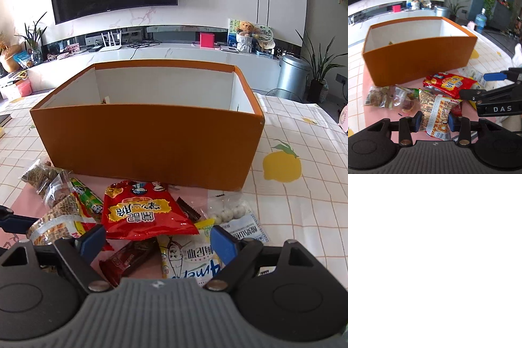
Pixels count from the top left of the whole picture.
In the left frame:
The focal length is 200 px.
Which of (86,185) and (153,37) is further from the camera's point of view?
(153,37)

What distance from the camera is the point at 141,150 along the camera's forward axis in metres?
0.239

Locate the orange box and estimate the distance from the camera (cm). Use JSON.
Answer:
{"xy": [146, 141], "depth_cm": 22.8}

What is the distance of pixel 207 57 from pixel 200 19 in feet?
1.362

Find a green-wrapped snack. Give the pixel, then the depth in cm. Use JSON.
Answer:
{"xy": [87, 199], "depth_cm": 23.0}

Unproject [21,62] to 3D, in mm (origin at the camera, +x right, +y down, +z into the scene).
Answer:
(-1631, -1242, 1441)

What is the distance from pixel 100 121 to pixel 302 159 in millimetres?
345

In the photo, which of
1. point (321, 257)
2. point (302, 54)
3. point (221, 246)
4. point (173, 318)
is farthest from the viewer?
point (302, 54)

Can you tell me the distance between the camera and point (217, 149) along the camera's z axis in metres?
0.223

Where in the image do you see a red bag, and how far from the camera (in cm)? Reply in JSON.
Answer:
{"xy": [145, 213], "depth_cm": 19.4}

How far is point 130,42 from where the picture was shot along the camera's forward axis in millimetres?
1563

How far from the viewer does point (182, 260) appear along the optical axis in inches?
7.18

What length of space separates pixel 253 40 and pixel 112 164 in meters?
1.792

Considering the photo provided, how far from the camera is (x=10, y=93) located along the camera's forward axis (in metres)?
1.525

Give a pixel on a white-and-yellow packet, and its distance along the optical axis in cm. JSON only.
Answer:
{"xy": [188, 256], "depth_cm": 18.5}

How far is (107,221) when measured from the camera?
0.618ft

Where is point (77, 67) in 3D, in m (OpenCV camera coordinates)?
(-0.893, -1.023, 1.542)

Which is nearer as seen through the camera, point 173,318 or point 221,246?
point 173,318

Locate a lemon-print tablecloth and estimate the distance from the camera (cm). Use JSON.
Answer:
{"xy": [303, 203], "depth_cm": 25.1}

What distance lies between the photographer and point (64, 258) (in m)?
0.067

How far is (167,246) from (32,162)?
0.304 meters

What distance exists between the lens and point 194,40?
1586 mm

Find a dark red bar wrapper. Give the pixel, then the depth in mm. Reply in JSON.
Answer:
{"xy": [125, 261], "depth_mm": 186}
